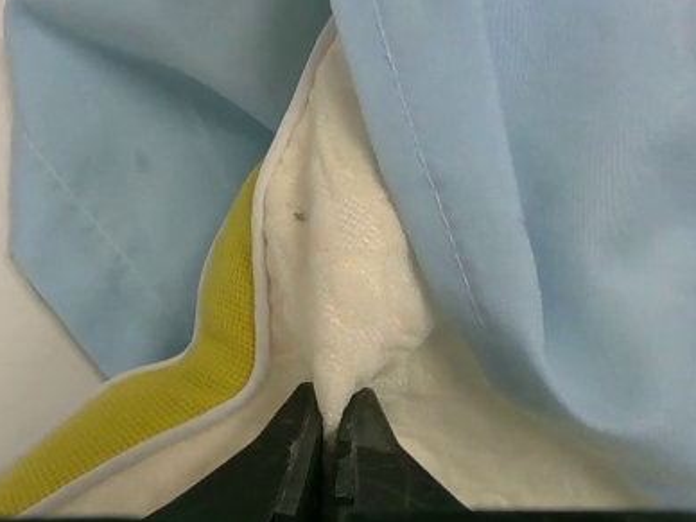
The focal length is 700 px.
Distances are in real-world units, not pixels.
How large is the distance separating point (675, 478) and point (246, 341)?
12.4cm

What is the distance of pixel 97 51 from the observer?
0.768ft

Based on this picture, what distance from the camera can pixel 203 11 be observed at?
8.78 inches

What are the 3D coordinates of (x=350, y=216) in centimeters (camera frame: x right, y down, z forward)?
(0.1, -0.9, 14.4)

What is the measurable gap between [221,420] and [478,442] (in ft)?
0.212

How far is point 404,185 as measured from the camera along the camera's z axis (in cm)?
14.5

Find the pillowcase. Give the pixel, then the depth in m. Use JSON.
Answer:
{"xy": [644, 153], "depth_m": 0.193}

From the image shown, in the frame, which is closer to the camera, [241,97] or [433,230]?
[433,230]

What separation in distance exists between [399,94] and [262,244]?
0.041 m

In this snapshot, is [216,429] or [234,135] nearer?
[216,429]

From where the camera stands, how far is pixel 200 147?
0.774ft

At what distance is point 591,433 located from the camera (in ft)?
0.565

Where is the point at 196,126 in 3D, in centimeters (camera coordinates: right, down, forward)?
(-5.0, -4.4, 23.7)

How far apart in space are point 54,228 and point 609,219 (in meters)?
0.170

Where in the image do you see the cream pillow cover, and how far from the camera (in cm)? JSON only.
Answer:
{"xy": [357, 269], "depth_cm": 14.3}

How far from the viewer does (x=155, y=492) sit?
0.148 meters

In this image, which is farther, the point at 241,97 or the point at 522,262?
the point at 241,97

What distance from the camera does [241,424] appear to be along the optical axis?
0.147m

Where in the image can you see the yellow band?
[223,332]

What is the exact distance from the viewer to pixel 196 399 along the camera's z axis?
0.152 metres
